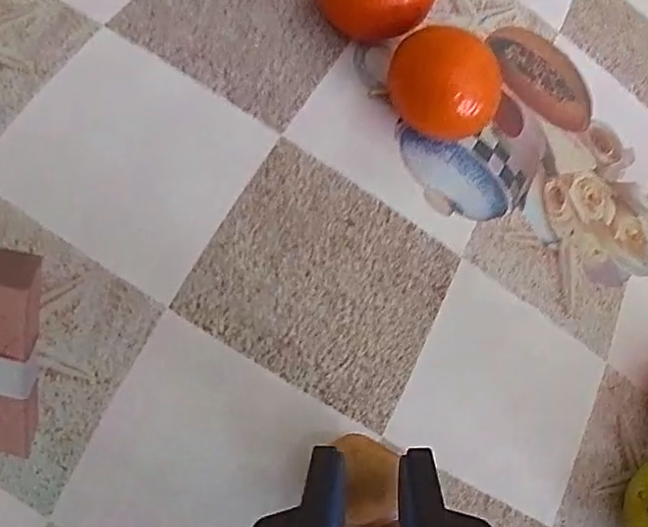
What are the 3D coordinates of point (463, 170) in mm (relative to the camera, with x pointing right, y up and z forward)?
(45, 30, 191)

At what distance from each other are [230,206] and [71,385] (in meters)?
0.063

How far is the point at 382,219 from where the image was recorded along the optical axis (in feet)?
0.574

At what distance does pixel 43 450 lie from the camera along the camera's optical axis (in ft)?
0.416

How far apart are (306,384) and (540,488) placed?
0.081m

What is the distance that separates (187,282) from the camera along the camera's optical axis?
151 mm

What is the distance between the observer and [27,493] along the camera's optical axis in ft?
0.402

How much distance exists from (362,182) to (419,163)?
0.022 meters

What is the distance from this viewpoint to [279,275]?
15.9cm

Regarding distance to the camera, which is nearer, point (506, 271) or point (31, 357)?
point (31, 357)

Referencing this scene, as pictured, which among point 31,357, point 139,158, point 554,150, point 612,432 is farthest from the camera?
point 554,150

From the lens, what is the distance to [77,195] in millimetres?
148

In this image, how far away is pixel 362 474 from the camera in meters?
0.137

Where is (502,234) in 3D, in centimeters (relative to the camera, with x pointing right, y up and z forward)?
(5.7, 1.0, 18.9)

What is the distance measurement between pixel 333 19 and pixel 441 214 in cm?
7.1

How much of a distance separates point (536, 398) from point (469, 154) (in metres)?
0.082

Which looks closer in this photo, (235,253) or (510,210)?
(235,253)

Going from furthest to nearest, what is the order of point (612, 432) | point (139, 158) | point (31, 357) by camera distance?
1. point (612, 432)
2. point (139, 158)
3. point (31, 357)

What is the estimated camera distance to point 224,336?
15.0 cm

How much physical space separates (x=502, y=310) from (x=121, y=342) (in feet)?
0.367

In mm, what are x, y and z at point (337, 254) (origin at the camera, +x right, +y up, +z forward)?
(4, 3, 167)

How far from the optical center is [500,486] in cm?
16.3
